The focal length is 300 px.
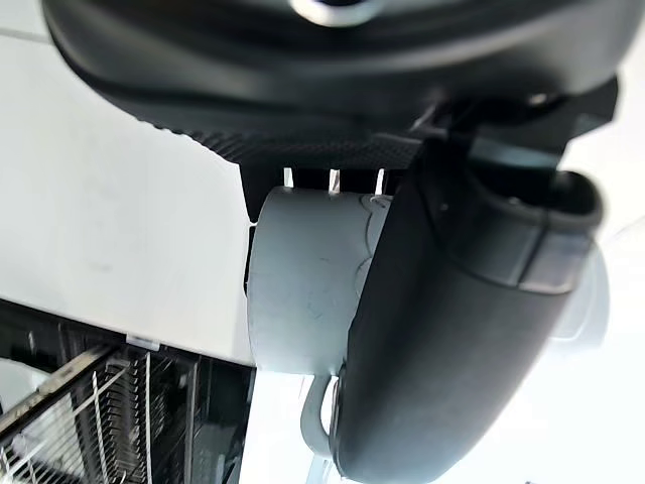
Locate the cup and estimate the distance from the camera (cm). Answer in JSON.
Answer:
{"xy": [303, 286], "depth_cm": 8.5}

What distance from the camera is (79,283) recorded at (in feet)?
1.61

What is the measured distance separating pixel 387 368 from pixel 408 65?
0.05 meters

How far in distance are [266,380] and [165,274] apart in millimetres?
224

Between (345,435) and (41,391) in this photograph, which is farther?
(41,391)

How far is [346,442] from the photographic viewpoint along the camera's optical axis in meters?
0.08

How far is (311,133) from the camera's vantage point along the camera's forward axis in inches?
2.13

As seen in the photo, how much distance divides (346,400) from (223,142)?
6.8 cm

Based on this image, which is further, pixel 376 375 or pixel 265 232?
pixel 265 232

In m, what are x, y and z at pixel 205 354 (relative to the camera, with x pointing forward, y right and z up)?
(0.508, -0.224, -0.162)

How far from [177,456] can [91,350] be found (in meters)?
0.28

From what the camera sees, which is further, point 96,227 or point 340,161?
point 96,227

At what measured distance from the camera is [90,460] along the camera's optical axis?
64.9 cm

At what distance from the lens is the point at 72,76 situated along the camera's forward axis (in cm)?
37.9

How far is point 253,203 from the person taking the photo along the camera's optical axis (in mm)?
118

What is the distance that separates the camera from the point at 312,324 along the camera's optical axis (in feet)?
0.28

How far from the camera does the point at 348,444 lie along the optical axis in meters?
0.08

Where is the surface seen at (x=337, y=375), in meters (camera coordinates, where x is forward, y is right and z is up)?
(0.090, 0.000, -0.035)
